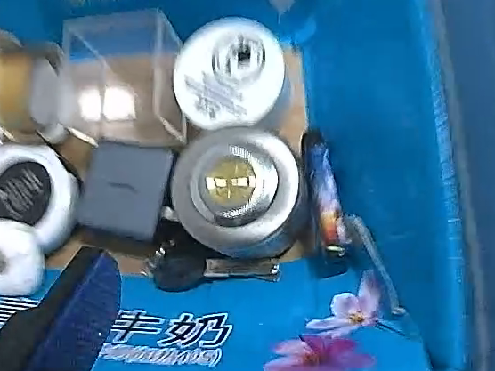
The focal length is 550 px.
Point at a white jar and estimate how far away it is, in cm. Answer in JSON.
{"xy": [229, 70], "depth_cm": 31.2}
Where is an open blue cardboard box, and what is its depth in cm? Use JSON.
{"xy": [392, 70], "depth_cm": 26.0}
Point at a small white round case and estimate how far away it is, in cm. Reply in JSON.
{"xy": [2, 257], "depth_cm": 26.9}
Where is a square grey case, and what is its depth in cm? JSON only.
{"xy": [126, 190], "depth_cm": 30.6}
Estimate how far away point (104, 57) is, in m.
0.360
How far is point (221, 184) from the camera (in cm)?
27.4
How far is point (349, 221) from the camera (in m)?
0.281
